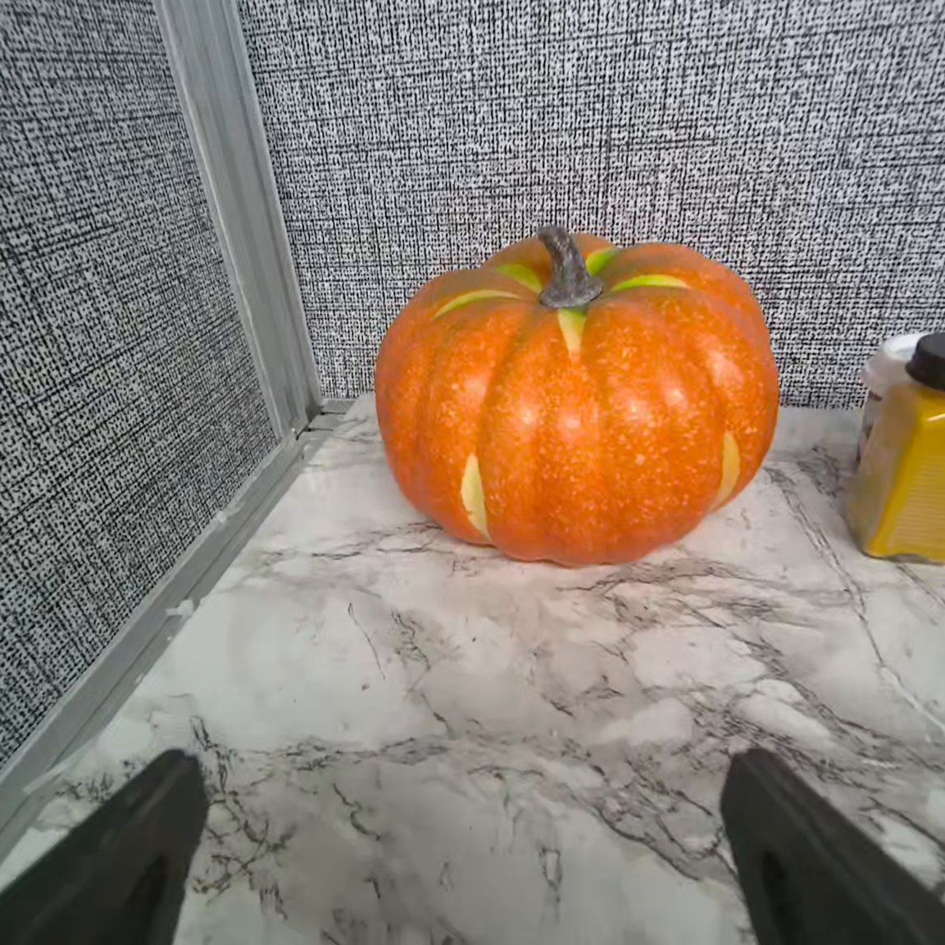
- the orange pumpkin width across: 0.188 m
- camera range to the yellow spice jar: 0.257 m
